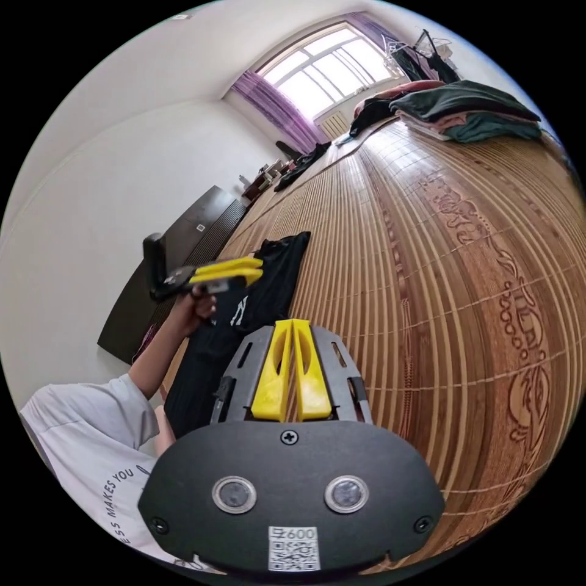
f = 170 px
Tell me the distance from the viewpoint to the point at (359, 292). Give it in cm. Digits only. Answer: 24.2
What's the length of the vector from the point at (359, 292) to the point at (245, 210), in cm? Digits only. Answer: 250.4
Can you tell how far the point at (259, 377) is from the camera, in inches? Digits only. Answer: 2.7
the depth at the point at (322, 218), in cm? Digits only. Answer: 43.9
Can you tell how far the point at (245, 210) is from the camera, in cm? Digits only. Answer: 223.4
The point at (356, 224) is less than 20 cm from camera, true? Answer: No.
